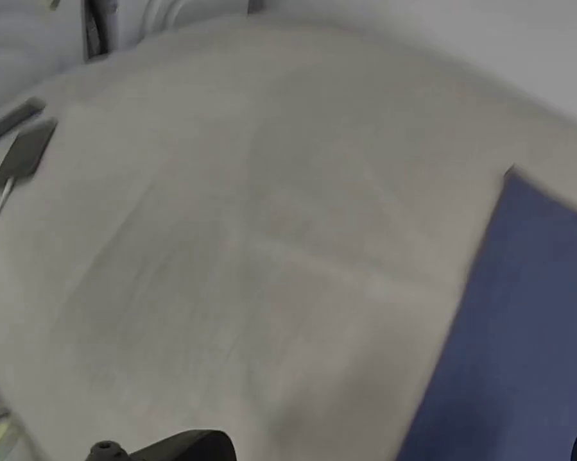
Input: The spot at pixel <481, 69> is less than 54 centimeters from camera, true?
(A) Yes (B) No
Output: (B) No
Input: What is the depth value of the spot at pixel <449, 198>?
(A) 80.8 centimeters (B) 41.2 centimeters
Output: (B) 41.2 centimeters
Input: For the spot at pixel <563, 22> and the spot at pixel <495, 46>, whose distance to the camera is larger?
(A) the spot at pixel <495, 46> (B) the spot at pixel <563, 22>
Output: (A) the spot at pixel <495, 46>
